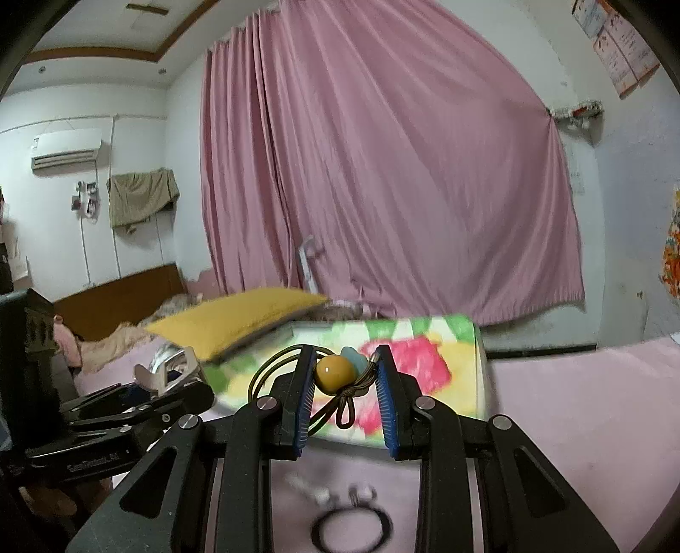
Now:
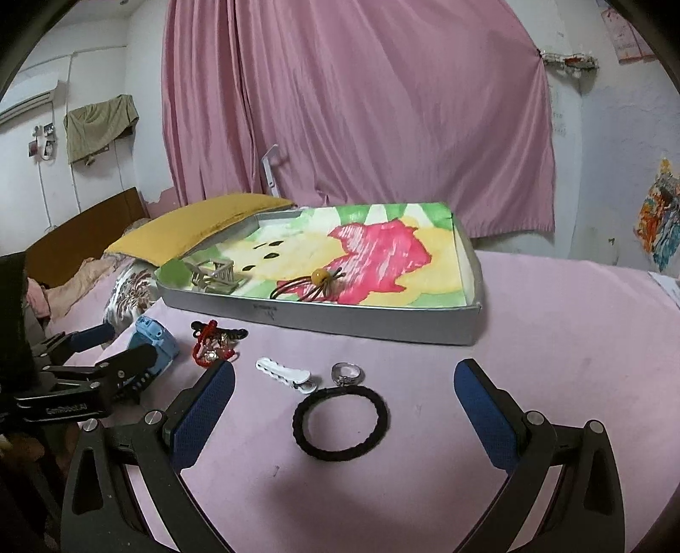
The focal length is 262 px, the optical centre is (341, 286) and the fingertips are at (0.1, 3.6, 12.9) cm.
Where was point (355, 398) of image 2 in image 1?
[366, 513]
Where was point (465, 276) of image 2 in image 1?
[480, 396]
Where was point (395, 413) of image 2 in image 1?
[398, 529]
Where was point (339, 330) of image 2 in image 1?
[360, 452]
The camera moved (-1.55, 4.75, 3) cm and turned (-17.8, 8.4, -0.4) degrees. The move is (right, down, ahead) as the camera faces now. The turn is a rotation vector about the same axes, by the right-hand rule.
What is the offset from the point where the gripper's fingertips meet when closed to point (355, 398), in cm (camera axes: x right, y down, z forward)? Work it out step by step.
In image 1: (366, 513)
Lens distortion: too large to triangulate
Depth by eye ~ 15.6 cm
Right of the camera ~ 0.9 cm
Down from the camera ~ 7.1 cm
From the fingertips = (right, down, depth) - fingertips = (0.9, 7.1, 15.6) - (0.1, 3.6, 12.9) = (0.8, 3.5, 2.7) cm
Is that point where the fingertips would close? no
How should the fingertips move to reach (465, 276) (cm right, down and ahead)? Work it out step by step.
In image 1: (480, 396)
Lens distortion: too large to triangulate
Depth by eye ~ 23.6 cm
Right of the camera ~ 12.1 cm
Down from the camera ~ -1.0 cm
From the fingertips = (right, down, depth) - fingertips = (12.1, -1.0, 23.6) - (0.1, 3.6, 12.9) = (12.0, -4.6, 10.7) cm
Is that point where the fingertips would close? no
